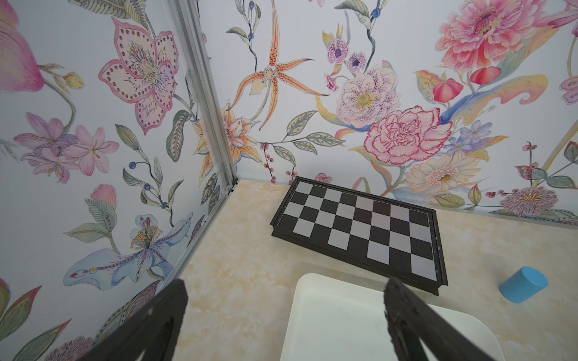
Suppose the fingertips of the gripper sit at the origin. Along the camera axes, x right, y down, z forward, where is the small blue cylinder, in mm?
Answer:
(360, 99, 208)
